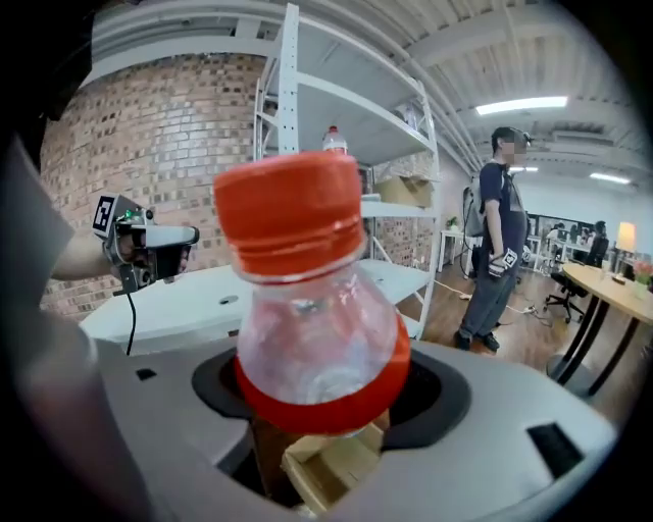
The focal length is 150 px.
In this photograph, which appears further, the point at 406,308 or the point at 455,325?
the point at 406,308

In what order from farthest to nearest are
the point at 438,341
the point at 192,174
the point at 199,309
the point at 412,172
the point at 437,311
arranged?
the point at 412,172, the point at 437,311, the point at 438,341, the point at 192,174, the point at 199,309

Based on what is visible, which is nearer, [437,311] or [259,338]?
[259,338]

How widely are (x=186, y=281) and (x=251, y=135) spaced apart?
946 millimetres

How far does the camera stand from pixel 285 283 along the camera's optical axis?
5.6cm

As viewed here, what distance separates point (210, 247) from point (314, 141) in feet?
2.859

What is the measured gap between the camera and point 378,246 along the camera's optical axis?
1386 mm

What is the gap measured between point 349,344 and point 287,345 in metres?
0.027

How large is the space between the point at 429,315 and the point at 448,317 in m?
0.208

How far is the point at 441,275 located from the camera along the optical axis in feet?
7.644

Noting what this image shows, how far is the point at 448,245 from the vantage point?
2.718m

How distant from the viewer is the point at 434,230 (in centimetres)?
89.1

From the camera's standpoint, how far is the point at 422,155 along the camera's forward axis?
179.7 centimetres

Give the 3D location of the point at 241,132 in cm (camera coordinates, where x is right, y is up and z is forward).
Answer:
(-53.8, 79.0, 73.1)

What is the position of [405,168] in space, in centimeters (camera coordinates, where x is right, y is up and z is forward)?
(96.8, 109.4, 161.8)

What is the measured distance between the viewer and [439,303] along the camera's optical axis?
154.1 centimetres

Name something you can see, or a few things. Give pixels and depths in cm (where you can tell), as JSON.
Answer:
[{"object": "box", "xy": [327, 471]}, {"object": "bottle", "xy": [311, 325], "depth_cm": 6.0}]

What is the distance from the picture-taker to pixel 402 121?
54.6cm
